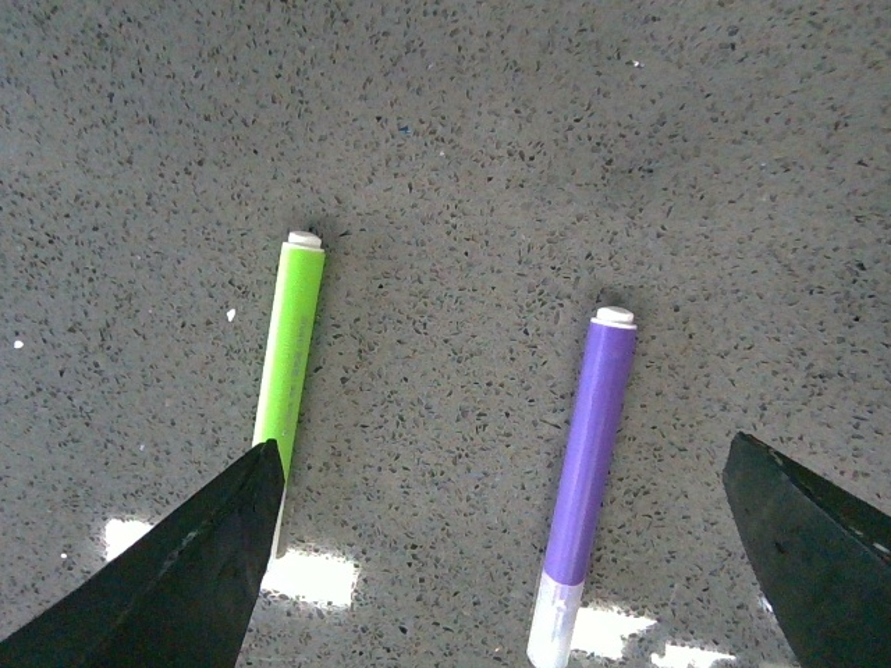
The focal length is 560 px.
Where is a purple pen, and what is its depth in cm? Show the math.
Location: (588, 480)
Opposite edges: (560, 484), (604, 492)
Size in pixels = sqrt((604 - 560)^2 + (492 - 484)^2) = 45 px
Real size: about 1.5 cm
Distance = focal length * real size / size in pixels = 560 * 1.5 / 45 = 18.7 cm
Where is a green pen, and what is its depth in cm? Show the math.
Location: (288, 362)
Opposite edges: (266, 353), (307, 360)
Size in pixels = sqrt((307 - 266)^2 + (360 - 353)^2) = 42 px
Real size: about 1.4 cm
Distance = focal length * real size / size in pixels = 560 * 1.4 / 42 = 18.7 cm
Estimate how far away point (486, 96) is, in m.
0.190
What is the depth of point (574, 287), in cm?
19.1
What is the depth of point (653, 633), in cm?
19.4
